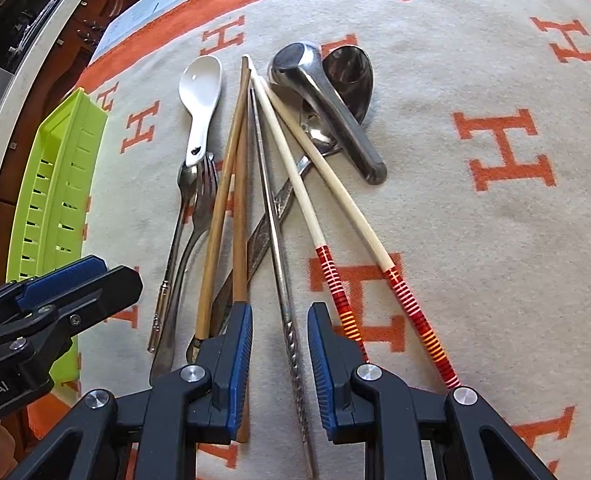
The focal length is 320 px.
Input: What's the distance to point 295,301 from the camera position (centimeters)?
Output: Close to 15.9 cm.
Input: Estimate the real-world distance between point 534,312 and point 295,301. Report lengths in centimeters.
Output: Around 11.9 cm.
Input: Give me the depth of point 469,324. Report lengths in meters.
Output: About 0.123 m.
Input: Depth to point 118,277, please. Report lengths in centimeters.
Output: I'd estimate 12.9 cm.
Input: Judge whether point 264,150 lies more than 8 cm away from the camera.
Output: Yes.
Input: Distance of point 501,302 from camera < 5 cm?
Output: No.
